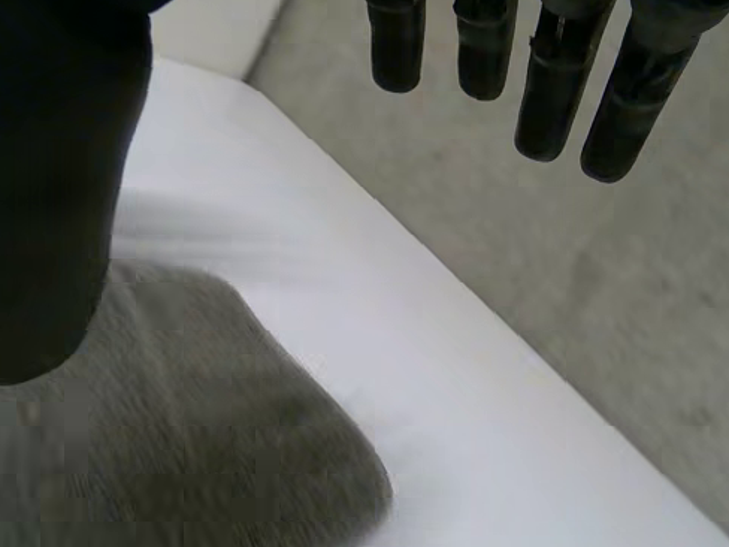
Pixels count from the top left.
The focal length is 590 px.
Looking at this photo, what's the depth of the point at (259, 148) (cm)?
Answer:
about 73 cm
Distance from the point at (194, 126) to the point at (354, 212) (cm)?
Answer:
about 21 cm
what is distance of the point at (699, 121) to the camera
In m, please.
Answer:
about 0.59 m
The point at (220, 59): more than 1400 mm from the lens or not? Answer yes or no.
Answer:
no
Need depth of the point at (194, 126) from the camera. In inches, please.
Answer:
about 26 in
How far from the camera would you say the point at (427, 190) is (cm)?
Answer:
about 77 cm
